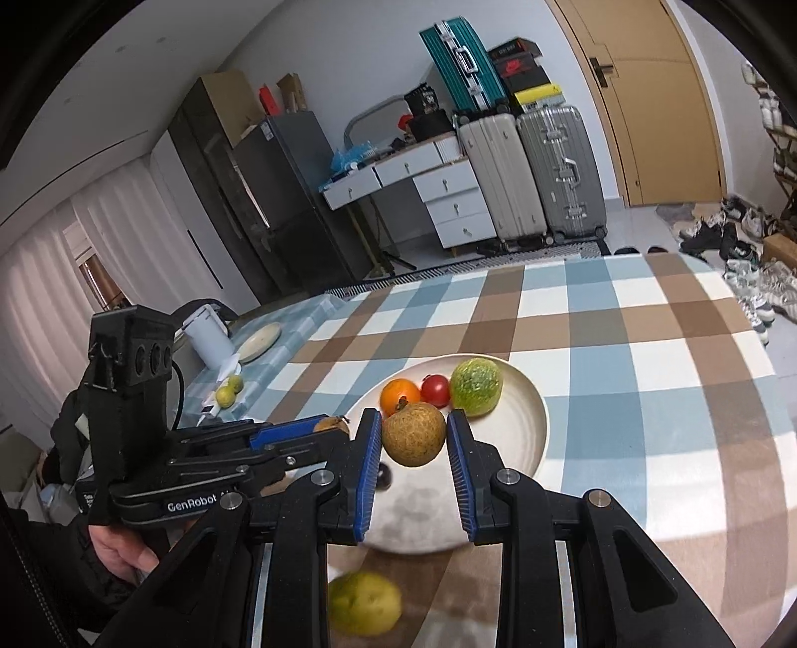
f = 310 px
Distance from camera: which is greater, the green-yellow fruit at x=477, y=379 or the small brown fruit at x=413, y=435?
green-yellow fruit
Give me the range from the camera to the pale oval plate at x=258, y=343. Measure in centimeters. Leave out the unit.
91.6
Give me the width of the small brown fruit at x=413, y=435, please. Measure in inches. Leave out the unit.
1.1
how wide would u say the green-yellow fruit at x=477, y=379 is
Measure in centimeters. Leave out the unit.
4.4
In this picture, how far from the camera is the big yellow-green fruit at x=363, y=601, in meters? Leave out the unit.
0.129
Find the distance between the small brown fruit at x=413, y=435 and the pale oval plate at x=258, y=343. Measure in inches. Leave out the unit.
37.4
